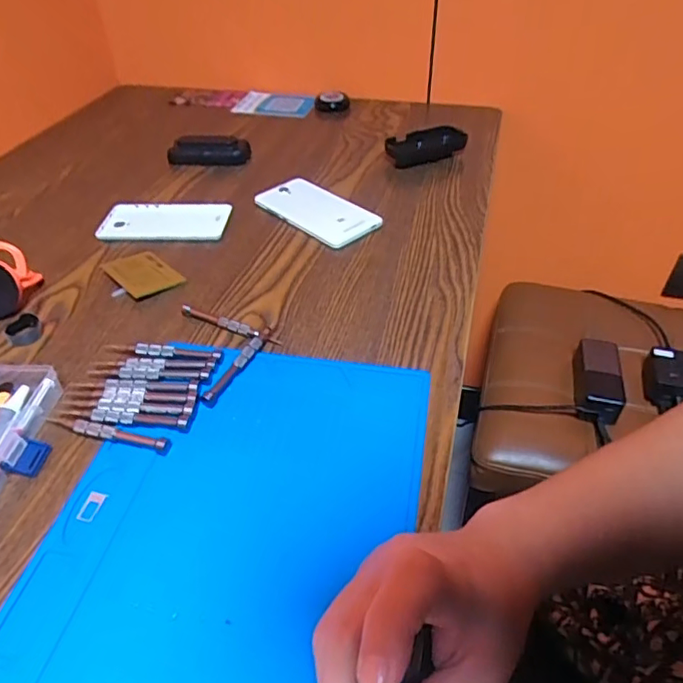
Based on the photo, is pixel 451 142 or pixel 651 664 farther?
pixel 451 142

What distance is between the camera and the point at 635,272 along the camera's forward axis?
99.4 cm

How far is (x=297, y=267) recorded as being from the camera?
56.6 centimetres

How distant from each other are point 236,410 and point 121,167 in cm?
51.0

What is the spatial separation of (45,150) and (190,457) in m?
0.63

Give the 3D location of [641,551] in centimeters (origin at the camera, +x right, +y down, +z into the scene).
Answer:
(18.1, 12.6, 33.3)

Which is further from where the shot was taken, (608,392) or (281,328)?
(608,392)

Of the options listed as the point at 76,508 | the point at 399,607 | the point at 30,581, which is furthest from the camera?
the point at 76,508

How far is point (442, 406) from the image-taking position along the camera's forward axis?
16.63 inches

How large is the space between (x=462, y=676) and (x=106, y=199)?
0.66m

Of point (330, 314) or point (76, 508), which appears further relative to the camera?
point (330, 314)

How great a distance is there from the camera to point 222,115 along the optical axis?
0.92 metres

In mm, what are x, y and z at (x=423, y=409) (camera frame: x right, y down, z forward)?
(64, 53, 430)

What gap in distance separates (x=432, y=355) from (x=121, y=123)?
68.3 centimetres

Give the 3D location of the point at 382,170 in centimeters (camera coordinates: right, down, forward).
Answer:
(5.4, -22.3, 72.0)

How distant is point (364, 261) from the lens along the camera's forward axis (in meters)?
0.57

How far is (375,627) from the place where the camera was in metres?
0.19

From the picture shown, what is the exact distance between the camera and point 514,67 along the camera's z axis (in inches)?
30.97

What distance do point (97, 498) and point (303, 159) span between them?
1.800 feet

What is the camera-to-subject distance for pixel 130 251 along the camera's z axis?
607 millimetres

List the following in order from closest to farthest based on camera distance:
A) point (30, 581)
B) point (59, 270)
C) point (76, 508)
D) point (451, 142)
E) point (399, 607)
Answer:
point (399, 607) → point (30, 581) → point (76, 508) → point (59, 270) → point (451, 142)

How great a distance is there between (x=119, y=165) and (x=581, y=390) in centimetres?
73.0

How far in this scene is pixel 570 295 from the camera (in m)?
1.04
